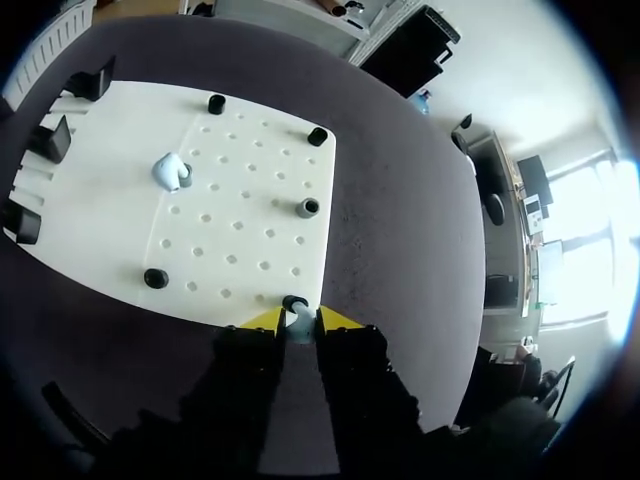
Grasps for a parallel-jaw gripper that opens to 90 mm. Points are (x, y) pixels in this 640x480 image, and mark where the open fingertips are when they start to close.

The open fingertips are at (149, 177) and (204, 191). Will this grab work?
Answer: Yes

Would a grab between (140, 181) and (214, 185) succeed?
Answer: Yes

